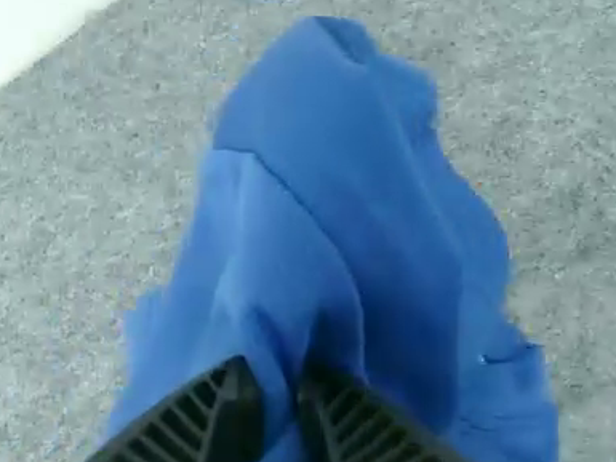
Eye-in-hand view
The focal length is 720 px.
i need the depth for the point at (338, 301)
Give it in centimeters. 13.3 centimeters
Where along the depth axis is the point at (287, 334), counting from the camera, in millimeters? 130 millimeters
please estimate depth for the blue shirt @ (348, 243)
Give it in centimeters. 13.5 centimeters
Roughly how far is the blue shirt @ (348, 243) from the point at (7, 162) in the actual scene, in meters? 0.284 meters
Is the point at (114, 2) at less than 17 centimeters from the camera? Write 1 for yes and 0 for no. 0
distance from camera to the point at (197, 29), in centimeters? 38.2 centimeters
